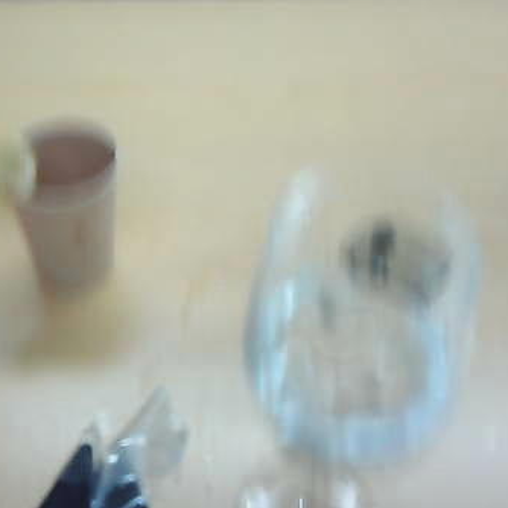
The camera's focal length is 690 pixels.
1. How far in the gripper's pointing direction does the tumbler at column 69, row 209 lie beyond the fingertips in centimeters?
28.8 cm along the approach axis.
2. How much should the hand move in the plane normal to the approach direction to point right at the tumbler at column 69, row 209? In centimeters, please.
You'd move 5.1 cm left and 12.4 cm down.
